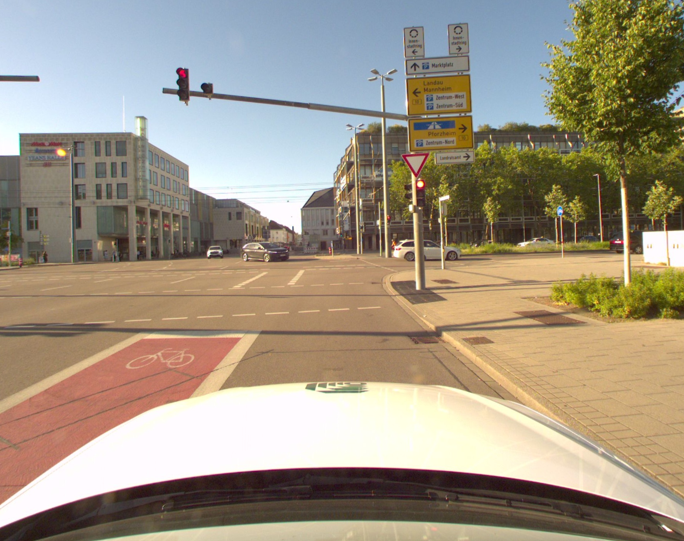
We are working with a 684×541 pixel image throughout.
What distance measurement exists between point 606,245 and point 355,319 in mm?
34106

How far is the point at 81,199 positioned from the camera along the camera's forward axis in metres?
59.5

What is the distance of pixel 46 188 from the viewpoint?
5822 cm

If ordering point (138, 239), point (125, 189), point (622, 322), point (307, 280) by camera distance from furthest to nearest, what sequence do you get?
point (138, 239), point (125, 189), point (307, 280), point (622, 322)

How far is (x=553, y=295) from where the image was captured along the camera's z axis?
8424 millimetres

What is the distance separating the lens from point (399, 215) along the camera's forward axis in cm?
6742

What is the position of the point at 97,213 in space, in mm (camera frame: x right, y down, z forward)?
(-40020, -9212, 59376)

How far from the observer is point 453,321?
6.89 m

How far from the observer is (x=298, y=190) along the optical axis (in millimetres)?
36606

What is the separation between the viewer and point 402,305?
8.86 metres

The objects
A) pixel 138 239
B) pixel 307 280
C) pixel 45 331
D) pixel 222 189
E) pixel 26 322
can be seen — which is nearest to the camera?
pixel 45 331

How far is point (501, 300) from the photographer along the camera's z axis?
8587mm

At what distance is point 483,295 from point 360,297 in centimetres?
313

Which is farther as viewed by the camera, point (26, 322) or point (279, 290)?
point (279, 290)

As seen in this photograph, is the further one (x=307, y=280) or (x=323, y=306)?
(x=307, y=280)

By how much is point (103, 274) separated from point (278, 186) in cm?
1675

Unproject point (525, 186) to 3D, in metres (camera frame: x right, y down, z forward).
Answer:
(29.60, -13.44, 60.39)

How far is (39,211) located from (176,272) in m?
55.2

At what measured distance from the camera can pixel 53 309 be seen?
8948mm

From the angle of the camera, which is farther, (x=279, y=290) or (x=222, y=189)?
(x=222, y=189)

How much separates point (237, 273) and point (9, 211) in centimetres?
6240

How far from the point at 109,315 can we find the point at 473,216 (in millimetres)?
71817

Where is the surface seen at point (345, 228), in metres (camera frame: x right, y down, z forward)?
(0.46, -7.47, 66.65)
